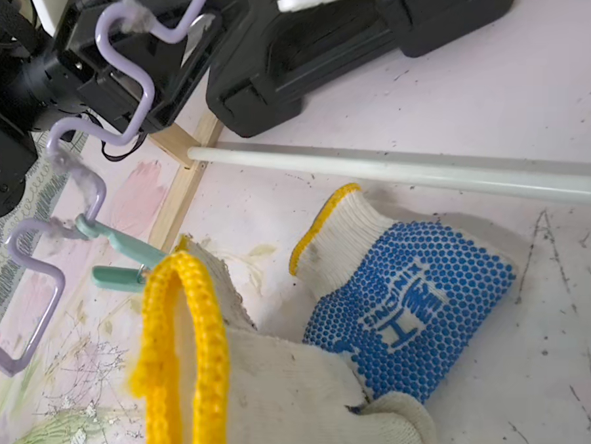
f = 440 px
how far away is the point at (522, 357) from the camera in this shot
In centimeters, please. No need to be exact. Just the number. 25
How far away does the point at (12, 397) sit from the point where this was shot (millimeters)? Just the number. 520
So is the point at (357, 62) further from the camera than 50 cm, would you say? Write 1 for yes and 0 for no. 0
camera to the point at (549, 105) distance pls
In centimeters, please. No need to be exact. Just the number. 30
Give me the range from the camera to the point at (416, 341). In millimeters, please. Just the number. 259
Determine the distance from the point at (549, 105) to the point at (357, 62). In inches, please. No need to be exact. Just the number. 5
